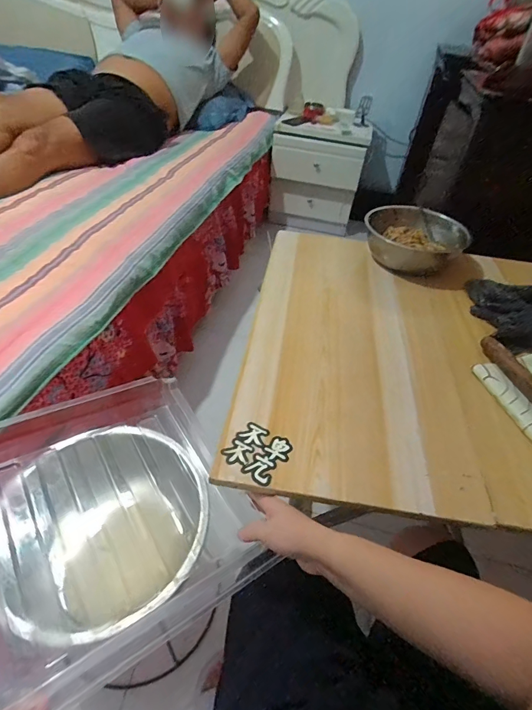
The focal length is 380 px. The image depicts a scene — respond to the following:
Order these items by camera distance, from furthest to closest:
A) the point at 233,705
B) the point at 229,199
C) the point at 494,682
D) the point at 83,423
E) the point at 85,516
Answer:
1. the point at 229,199
2. the point at 83,423
3. the point at 85,516
4. the point at 233,705
5. the point at 494,682

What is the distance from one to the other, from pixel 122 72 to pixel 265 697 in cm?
173.5

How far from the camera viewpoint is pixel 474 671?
31.8 cm

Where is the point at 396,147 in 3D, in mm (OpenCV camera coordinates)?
(788, -1253, 2327)

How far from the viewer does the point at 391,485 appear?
0.488m

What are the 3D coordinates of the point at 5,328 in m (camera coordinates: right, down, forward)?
(-0.466, -0.048, 0.686)

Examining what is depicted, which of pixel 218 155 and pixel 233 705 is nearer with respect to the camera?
pixel 233 705

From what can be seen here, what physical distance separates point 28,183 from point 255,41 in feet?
4.406

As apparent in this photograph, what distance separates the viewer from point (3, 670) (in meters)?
0.394

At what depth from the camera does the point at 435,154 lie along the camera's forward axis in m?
1.352

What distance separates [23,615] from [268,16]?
103.49 inches

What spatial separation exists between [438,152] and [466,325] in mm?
885

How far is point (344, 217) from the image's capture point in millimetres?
2107

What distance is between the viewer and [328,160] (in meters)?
1.750

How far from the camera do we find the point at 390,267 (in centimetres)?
89.6

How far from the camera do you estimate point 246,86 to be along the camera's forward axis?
6.235 feet

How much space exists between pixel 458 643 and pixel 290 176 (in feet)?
6.418

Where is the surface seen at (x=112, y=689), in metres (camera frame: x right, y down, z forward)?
(-0.283, 0.618, 0.710)

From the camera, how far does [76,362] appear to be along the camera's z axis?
29.43 inches

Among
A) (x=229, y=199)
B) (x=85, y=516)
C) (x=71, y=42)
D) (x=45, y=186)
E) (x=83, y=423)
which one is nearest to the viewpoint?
(x=85, y=516)

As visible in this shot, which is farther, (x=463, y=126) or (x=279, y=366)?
(x=463, y=126)

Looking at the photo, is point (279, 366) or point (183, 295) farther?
point (183, 295)

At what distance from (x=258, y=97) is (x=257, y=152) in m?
0.463
